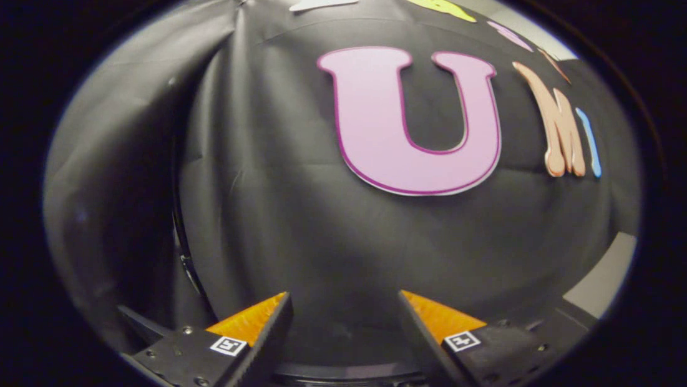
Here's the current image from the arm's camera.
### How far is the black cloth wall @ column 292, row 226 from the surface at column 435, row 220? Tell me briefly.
Just about 21.2 centimetres.

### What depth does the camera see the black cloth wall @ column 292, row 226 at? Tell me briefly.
29.2 centimetres.

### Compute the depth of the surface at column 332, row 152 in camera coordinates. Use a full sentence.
The camera is 28.3 centimetres from the surface at column 332, row 152.

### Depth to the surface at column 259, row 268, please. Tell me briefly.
The depth is 29.5 centimetres.

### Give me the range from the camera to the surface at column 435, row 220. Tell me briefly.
Its depth is about 27.6 centimetres.

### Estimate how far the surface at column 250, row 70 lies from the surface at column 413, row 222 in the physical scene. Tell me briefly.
The distance is about 39.8 centimetres.

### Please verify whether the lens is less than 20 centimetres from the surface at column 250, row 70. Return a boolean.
False

